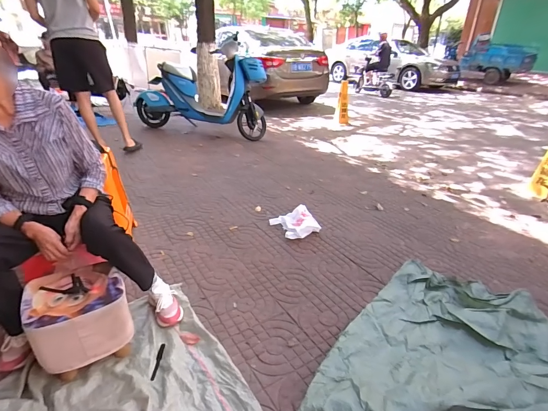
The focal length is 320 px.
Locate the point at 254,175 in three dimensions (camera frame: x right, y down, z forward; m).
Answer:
(-0.136, -0.214, 2.413)

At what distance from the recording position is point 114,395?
92.6cm

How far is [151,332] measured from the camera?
112.2 centimetres

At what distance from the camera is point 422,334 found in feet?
3.595

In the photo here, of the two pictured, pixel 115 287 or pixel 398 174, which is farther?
pixel 398 174

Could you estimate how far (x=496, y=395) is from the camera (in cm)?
81.6

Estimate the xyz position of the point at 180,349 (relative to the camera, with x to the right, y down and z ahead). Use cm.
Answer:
(-31.1, 48.5, 106.9)

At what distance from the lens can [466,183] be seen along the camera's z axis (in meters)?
2.511

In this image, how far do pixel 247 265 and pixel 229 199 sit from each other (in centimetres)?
70.9

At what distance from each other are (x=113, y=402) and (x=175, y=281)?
21.68 inches

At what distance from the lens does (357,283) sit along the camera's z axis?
4.470 ft

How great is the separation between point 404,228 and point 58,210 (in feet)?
5.349

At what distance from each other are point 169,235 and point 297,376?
1014mm

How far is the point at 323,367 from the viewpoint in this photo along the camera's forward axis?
0.958m

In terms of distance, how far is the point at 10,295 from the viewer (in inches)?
37.34

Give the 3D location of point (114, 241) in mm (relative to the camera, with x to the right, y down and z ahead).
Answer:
(-498, 116, 1034)

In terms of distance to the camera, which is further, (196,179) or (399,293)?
(196,179)

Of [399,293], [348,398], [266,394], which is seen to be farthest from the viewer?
[399,293]

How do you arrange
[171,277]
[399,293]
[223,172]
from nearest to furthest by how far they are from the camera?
[399,293], [171,277], [223,172]

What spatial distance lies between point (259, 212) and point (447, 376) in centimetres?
129.2

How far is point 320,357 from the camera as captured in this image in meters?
1.043

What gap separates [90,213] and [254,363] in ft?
2.421
